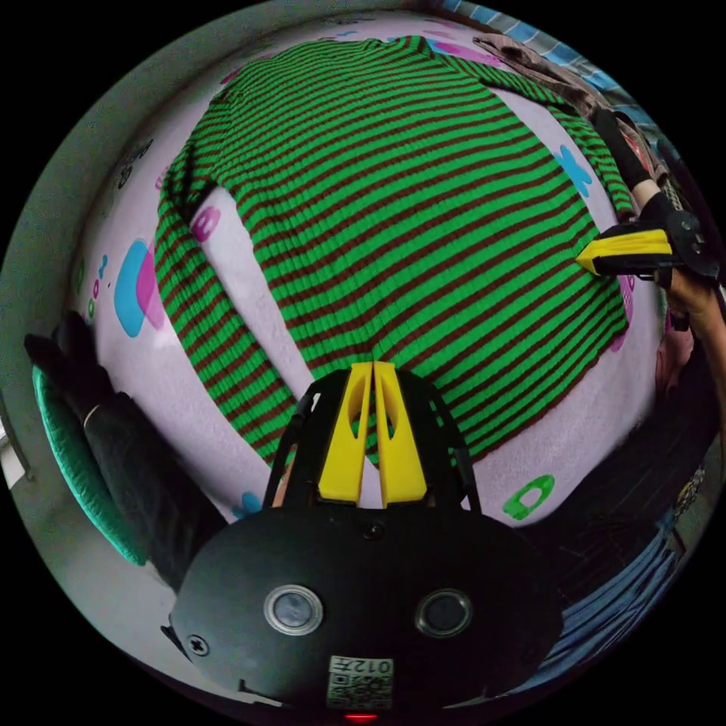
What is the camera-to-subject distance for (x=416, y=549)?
0.04 metres

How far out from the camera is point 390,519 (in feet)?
0.16

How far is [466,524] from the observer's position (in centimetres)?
4.6

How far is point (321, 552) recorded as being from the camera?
0.134ft

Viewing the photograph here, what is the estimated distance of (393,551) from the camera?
1.62 inches

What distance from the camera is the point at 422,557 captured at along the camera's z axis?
0.129 ft
